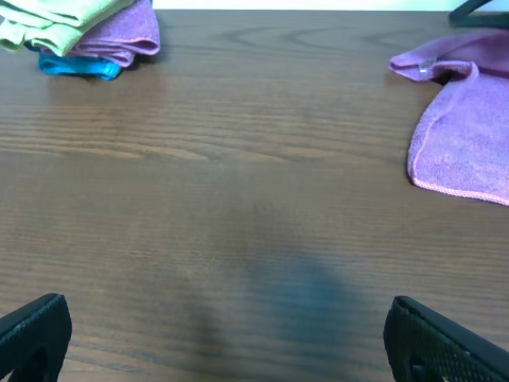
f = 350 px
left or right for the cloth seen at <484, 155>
right
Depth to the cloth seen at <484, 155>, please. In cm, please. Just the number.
31.2
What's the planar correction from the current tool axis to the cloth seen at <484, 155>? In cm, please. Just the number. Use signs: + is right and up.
23.7, -3.5
